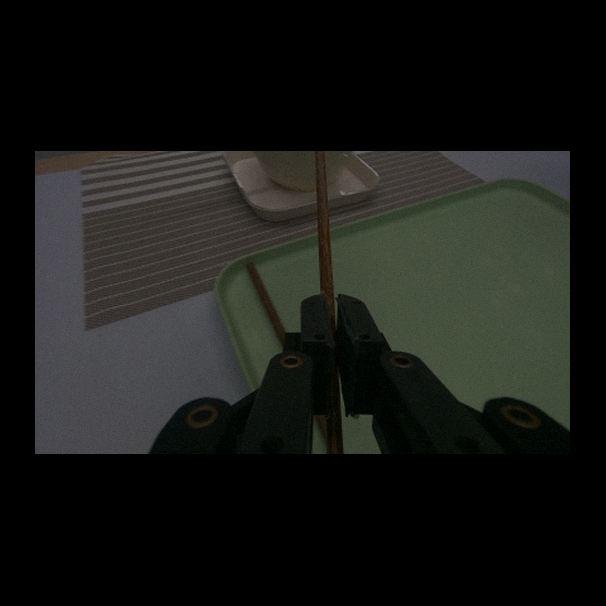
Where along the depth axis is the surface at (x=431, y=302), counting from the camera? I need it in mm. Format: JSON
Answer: {"estimate_mm": 219}
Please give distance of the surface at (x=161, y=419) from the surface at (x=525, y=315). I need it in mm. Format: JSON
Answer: {"estimate_mm": 271}
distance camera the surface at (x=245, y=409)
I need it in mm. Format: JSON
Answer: {"estimate_mm": 67}
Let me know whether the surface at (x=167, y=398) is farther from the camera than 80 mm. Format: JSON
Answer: {"estimate": true}
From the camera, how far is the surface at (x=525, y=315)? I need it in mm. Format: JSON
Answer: {"estimate_mm": 214}
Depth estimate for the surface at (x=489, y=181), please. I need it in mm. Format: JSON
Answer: {"estimate_mm": 343}
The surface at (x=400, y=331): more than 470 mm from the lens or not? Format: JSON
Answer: {"estimate": false}
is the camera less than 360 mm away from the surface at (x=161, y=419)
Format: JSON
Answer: {"estimate": true}
